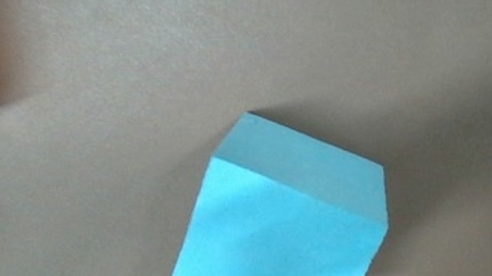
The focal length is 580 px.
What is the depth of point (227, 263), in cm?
19.6
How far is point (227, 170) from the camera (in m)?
0.186
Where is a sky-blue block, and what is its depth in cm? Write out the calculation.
Position in the image: (282, 252)
Endpoints: (196, 202), (367, 271)
Apparent size = √((367 − 196)² + (271 − 202)²) = 184 px
Physical size ≈ 6.1 cm
Distance from the camera = focal length × physical size ÷ apparent size = 580 × 6.1 ÷ 184 = 19.2 cm
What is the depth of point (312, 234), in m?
0.189
